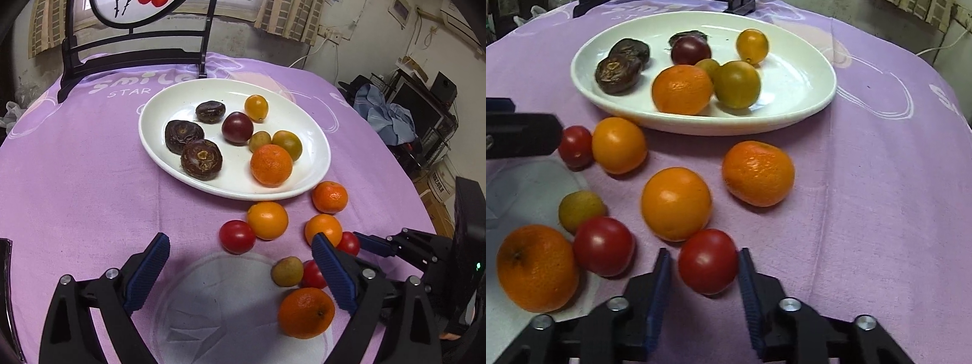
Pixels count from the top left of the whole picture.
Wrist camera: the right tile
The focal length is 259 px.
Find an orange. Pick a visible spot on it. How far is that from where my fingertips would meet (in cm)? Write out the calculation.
Where the fingertips would meet: pixel (707, 261), depth ≈ 12.9 cm
Orange: pixel (676, 203), depth ≈ 12.0 cm
Forward = object depth − fingertip depth = 12.0 − 12.9 = -0.9 cm
Right of the fingertips ≈ -1.4 cm
Down from the fingertips ≈ -3.0 cm
Straight-line distance = √(forward² + right² + down²) = √((-0.9)² + (-1.4)² + (-3.0)²) = 3.4 cm
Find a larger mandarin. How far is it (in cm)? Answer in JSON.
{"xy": [538, 267], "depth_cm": 9.4}
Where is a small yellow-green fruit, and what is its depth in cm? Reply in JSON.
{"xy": [580, 211], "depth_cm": 12.6}
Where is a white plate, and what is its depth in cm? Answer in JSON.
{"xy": [809, 89], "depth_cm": 21.3}
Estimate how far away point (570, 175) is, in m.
0.162
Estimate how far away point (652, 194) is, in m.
0.124
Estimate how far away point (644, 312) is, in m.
0.077
